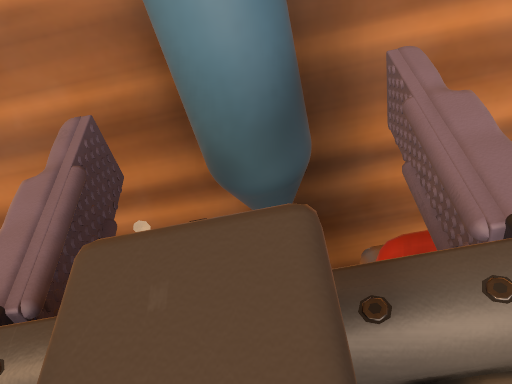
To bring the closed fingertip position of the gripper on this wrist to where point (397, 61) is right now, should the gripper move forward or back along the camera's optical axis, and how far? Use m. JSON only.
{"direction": "back", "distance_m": 0.020}

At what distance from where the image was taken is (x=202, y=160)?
0.855 ft

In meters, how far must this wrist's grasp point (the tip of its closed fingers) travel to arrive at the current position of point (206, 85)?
0.03

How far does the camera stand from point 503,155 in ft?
0.32

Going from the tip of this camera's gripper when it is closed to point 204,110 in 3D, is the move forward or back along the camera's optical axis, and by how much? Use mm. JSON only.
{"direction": "forward", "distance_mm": 28}

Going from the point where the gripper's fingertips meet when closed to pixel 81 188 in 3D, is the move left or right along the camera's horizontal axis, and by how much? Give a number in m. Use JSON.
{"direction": "left", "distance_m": 0.044}

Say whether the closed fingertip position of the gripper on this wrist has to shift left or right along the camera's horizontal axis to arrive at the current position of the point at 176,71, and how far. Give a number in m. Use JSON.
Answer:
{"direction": "left", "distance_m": 0.026}

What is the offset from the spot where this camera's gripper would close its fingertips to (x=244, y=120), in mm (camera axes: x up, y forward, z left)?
(4, 27, 0)

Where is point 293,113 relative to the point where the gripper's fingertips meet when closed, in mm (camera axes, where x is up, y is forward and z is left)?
(8, 37, -20)

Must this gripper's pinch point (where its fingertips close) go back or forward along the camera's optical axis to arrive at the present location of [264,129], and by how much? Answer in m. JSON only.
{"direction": "forward", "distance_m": 0.032}

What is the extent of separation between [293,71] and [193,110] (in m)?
0.04

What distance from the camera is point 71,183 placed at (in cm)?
12.6

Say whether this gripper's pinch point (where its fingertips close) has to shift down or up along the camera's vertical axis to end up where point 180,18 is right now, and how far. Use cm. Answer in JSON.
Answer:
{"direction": "up", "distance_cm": 3.4}

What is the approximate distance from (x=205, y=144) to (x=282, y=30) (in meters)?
0.06

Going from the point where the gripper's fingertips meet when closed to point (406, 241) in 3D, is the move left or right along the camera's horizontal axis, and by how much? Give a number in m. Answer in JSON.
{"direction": "right", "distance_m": 0.053}

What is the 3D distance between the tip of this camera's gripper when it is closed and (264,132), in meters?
0.03

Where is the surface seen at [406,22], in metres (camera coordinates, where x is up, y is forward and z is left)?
(0.078, 0.214, -0.069)

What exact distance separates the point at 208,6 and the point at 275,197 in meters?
0.10

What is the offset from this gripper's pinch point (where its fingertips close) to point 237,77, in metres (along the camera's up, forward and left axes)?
(0.017, 0.014, 0.003)

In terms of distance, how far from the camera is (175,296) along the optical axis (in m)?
0.05
